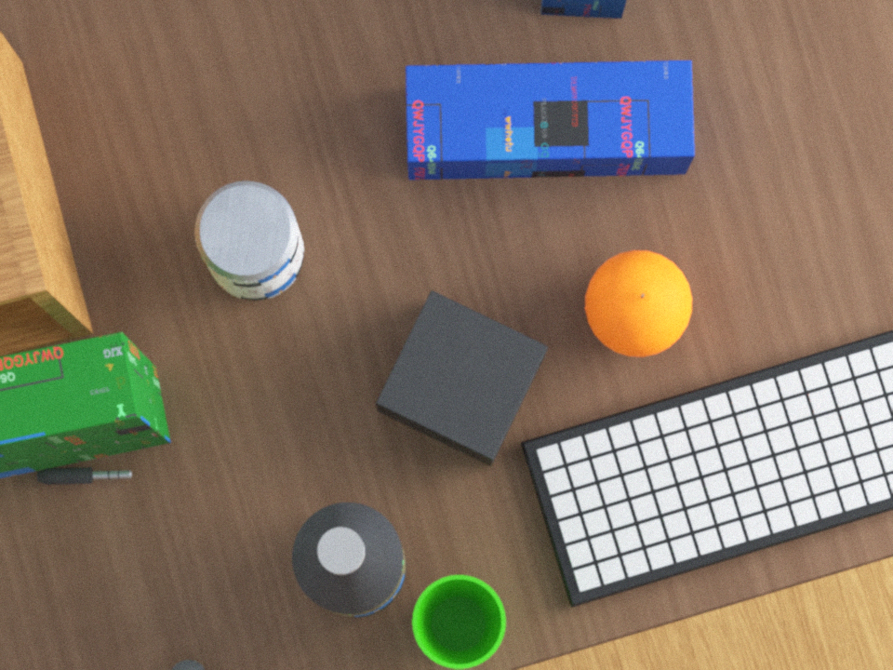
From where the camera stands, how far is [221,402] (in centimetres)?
201.7

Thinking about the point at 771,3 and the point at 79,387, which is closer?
the point at 79,387

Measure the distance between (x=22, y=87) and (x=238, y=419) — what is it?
0.299m

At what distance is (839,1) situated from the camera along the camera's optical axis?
6.746 ft

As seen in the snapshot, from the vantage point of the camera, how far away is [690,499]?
1992mm

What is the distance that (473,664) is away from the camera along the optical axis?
1.881 m

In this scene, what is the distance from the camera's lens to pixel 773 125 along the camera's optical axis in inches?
80.48

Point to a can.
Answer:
(249,240)

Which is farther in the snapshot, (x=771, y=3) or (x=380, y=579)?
(x=771, y=3)

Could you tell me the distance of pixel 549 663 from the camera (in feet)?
8.599

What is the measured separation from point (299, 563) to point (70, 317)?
0.883 feet

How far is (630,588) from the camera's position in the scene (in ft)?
6.521

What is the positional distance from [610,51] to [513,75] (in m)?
0.114

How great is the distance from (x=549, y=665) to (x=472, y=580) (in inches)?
29.62

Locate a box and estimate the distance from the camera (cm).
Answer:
(460, 378), 195.5 cm

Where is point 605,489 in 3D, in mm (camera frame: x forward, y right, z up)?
(1993, 119, -116)

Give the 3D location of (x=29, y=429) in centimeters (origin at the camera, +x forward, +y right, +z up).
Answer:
(179.6, -28.3, -6.4)

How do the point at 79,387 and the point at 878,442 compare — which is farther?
the point at 878,442

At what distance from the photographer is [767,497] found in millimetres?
1992
